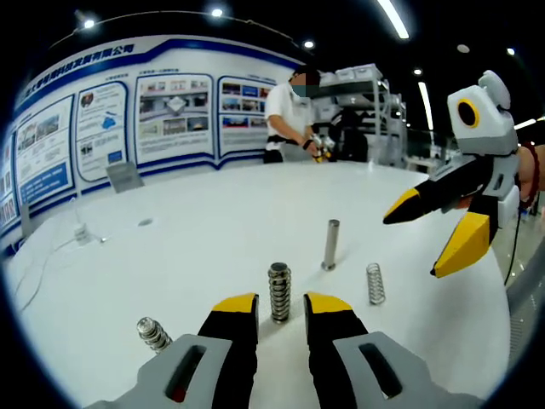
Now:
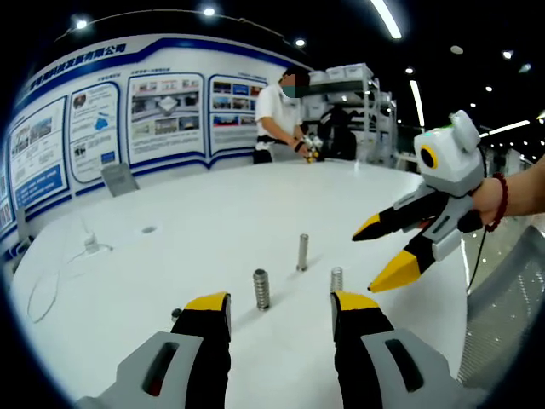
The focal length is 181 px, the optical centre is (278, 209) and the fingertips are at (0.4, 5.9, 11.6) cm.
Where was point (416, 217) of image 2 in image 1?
[455, 194]
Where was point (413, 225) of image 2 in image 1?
[452, 204]
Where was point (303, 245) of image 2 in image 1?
[332, 235]
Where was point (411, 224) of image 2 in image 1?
[450, 202]
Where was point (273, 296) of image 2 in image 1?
[294, 303]
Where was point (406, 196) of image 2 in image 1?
[443, 166]
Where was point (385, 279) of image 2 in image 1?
[452, 255]
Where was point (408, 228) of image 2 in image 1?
[447, 208]
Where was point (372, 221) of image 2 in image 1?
[409, 196]
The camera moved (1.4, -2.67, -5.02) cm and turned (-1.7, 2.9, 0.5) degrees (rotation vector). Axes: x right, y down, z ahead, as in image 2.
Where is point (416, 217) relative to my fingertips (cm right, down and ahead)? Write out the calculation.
In image 1: (455, 194)
Lens distortion: too large to triangulate
Depth ≈ 17.4 cm
Right of the camera ≈ 17.0 cm
Down from the camera ≈ 1.0 cm
Offset = (right, down, depth) - fingertips = (17.0, 1.0, 17.4) - (0.4, 5.9, 11.6) = (16.6, -4.9, 5.8) cm
Would closing now pinch that exact spot? no
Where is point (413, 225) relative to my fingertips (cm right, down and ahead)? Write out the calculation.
In image 1: (452, 204)
Lens distortion: too large to triangulate
Depth ≈ 18.5 cm
Right of the camera ≈ 17.4 cm
Down from the camera ≈ 2.1 cm
Offset = (right, down, depth) - fingertips = (17.4, 2.1, 18.5) - (0.4, 5.9, 11.6) = (17.0, -3.8, 6.9) cm
Would closing now pinch that exact spot? no
